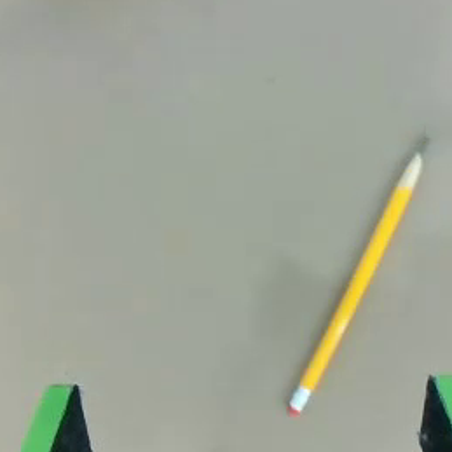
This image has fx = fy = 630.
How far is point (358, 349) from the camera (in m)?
0.324
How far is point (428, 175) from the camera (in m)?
0.302
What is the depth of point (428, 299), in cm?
31.3
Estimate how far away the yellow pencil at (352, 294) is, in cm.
33.0
